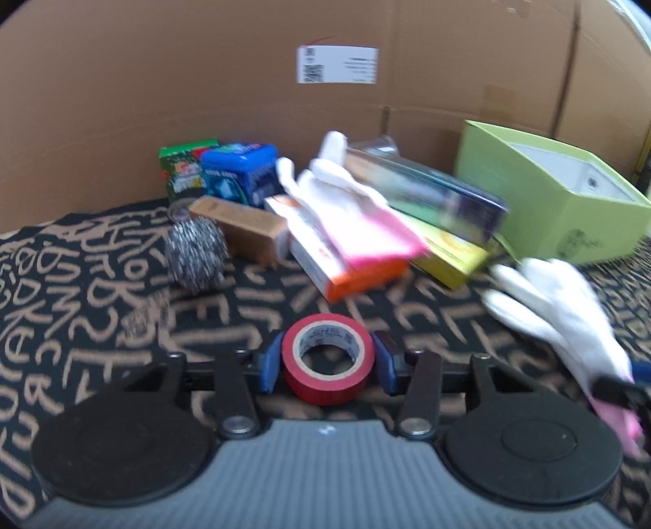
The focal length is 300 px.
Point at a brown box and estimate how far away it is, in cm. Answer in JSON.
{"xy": [256, 236], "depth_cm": 20.7}
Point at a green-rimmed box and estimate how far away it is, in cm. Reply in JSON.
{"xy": [573, 210], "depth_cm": 19.1}
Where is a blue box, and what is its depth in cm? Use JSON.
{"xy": [238, 171], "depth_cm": 24.1}
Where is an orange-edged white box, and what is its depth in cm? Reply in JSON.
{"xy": [337, 281], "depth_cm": 18.7}
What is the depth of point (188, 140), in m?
0.268
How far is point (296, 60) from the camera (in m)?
0.244
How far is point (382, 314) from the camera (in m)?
0.194
